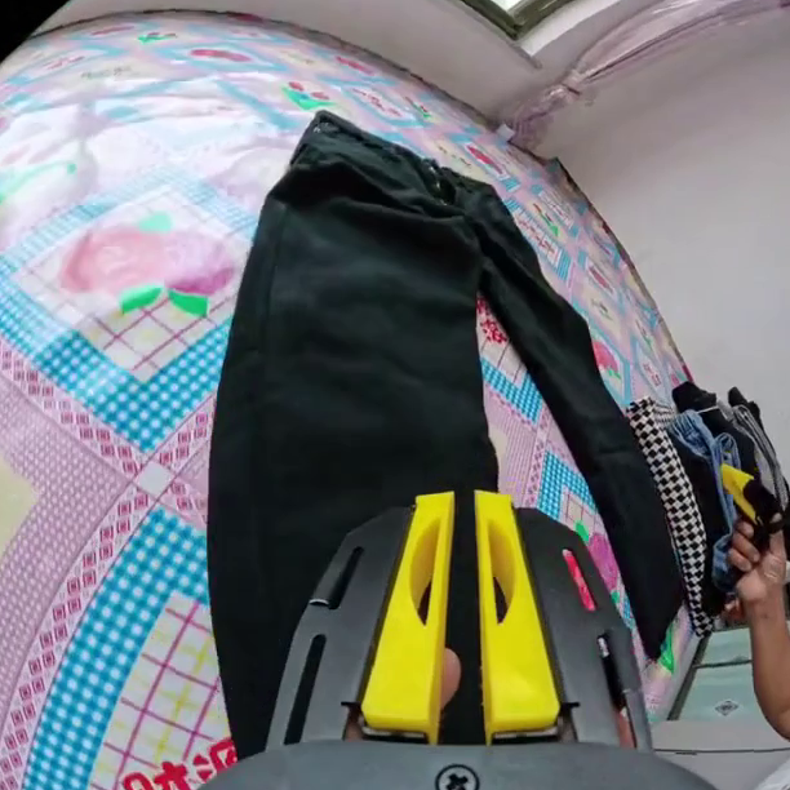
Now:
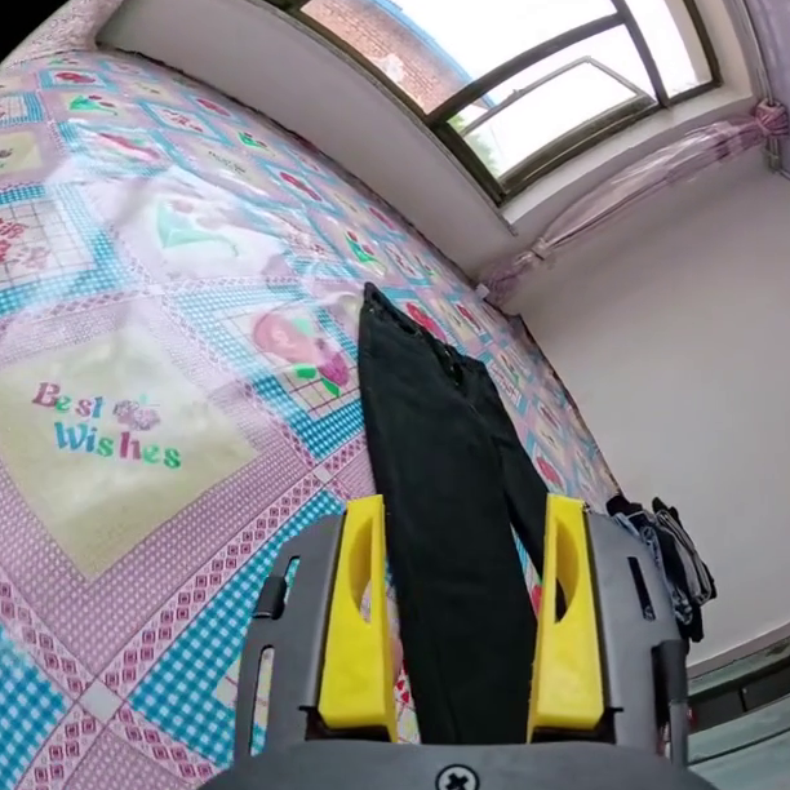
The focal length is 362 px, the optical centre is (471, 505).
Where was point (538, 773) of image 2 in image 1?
on the gripper
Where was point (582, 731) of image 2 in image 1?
on the gripper
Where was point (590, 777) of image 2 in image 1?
on the gripper
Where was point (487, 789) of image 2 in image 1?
on the gripper
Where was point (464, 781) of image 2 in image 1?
on the gripper
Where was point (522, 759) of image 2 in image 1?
on the gripper
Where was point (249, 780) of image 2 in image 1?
on the gripper
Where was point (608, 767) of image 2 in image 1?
on the gripper
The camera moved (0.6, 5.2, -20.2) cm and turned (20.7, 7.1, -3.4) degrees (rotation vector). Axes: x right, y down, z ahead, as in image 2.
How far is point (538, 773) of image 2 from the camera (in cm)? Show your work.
Match in image 1: it moves with the camera, so can't triangulate
Depth: about 4.6 cm
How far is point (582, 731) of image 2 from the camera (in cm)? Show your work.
Match in image 1: it moves with the camera, so can't triangulate
Depth: about 6.1 cm
